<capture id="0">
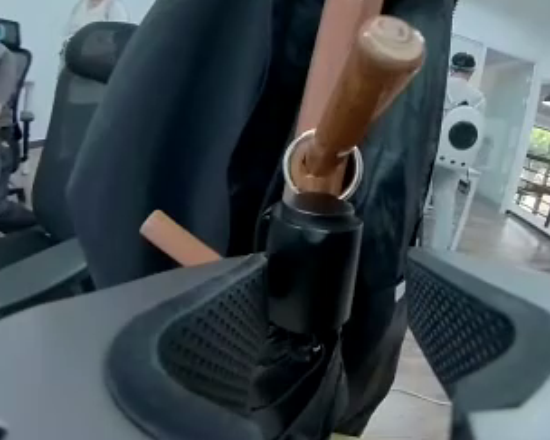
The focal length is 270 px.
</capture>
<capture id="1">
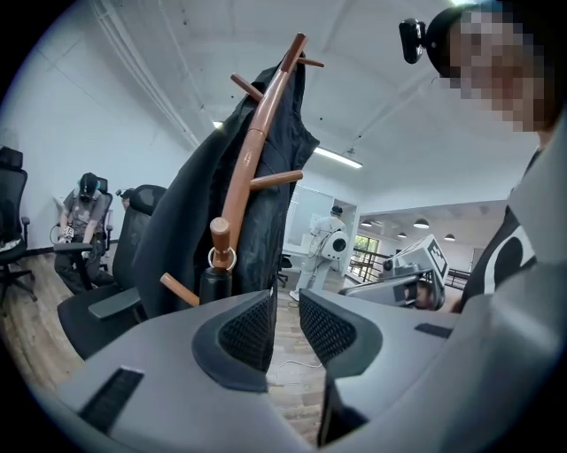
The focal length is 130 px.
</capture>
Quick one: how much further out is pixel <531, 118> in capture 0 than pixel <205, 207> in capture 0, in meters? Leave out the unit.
2.485
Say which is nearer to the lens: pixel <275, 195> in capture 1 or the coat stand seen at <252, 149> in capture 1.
coat stand seen at <252, 149> in capture 1
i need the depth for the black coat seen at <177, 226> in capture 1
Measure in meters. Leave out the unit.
0.199
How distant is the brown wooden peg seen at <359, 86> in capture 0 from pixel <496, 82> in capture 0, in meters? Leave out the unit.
5.065
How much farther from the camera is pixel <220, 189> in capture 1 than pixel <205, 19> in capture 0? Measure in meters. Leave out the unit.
0.058
